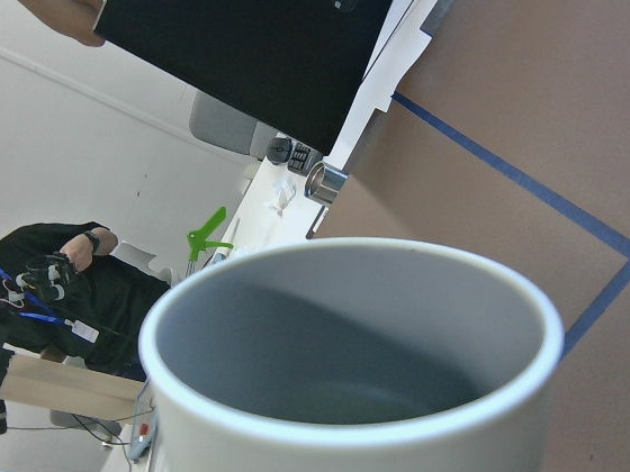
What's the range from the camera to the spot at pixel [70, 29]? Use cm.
Approximately 109.3 cm.
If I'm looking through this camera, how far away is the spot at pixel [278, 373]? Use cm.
14.9 cm, roughly.
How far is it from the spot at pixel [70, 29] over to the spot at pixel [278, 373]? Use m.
approx 1.173 m
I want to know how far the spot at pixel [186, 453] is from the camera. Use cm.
That's 9.6 cm.
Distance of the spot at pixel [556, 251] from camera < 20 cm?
No.
